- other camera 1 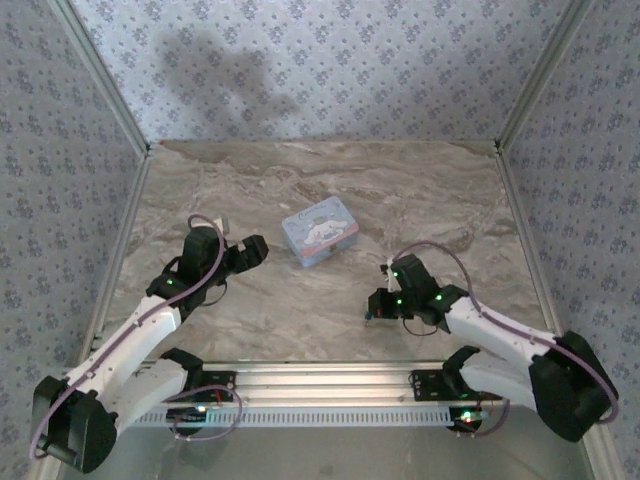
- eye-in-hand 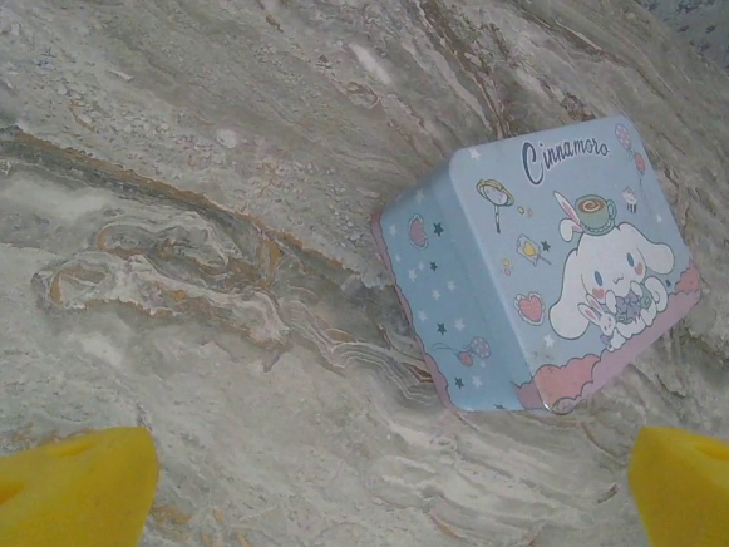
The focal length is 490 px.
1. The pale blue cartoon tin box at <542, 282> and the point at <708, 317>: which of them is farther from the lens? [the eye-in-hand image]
The point at <708, 317> is farther.
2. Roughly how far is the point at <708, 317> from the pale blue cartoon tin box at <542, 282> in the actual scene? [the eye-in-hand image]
About 334 mm, straight-line.
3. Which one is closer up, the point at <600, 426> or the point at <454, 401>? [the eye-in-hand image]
The point at <454, 401>, it seems.
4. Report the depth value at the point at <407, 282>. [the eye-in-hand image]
The camera is 264 mm from the point at <407, 282>.
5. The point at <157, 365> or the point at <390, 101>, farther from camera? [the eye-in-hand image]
Probably the point at <390, 101>.
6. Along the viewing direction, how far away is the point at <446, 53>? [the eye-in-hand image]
Its depth is about 348 mm.
